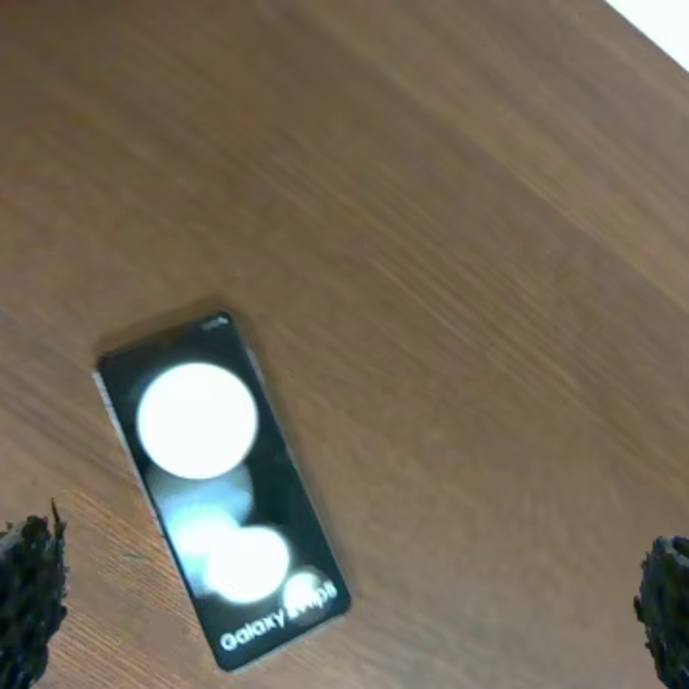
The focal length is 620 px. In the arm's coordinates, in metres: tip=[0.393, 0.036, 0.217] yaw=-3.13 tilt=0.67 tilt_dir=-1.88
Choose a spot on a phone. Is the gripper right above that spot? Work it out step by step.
Phone: pixel (182, 391)
Where the gripper would land: (253, 488)
Offset right in the image ≈ -0.036 m
Offset up in the image ≈ 0.047 m
Image right, in the arm's axes = (cos(yaw), sin(yaw)) = (cos(-3.13), sin(-3.13)) = (-1.000, -0.012)
Image up, in the arm's axes = (-sin(yaw), cos(yaw)) = (0.012, -1.000)
Move = offset right × image right + offset up × image up = -0.036 × (-1.000, -0.012) + 0.047 × (0.012, -1.000) = (0.037, -0.047) m
Target = tip + move = (0.393, 0.036) + (0.037, -0.047) = (0.430, -0.011) m
Length of the move = √(0.037² + (-0.047)²) = 0.060 m
Lined up (within 0.02 m)? 0.060 ≥ 0.02, so no
